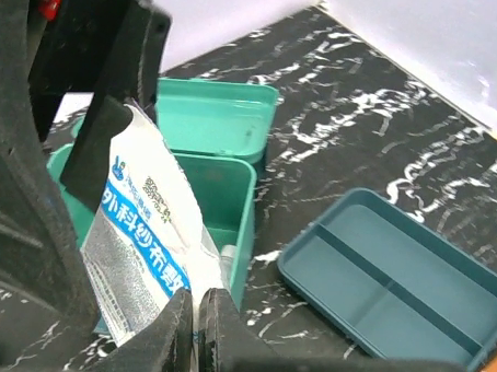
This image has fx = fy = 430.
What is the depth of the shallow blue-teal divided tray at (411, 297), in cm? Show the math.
True size: about 21.7 cm
Edge pixels: (308, 229), (489, 351)
Size in pixels = sqrt((489 - 308)^2 + (351 - 229)^2) = 218 px
Distance = focal length * true size / size in pixels = 430 * 21.7 / 218 = 42.8 cm
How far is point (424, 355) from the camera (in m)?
0.434
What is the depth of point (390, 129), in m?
0.598
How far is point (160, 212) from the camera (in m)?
0.148
